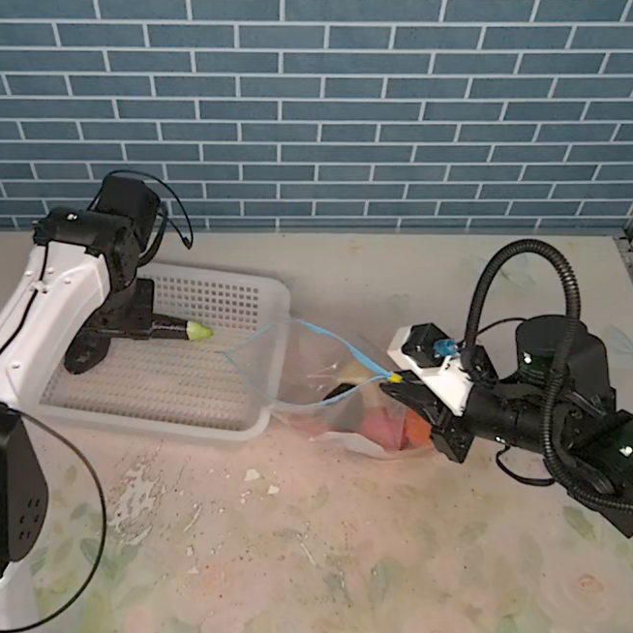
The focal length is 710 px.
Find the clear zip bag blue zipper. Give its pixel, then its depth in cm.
(314, 383), 98.5 cm
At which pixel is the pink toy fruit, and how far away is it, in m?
(388, 425), 0.793 m
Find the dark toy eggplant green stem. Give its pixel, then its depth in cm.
(160, 326), 106.0 cm
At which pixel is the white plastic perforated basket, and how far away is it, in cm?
(201, 389), 54.5 cm
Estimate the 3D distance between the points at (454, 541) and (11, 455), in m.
0.611
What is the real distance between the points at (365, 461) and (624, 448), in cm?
44.1
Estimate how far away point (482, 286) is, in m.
0.569
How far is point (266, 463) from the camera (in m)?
0.966
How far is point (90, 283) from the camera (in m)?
0.612
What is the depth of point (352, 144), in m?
1.126
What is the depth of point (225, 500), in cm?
92.6
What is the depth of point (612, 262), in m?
1.227
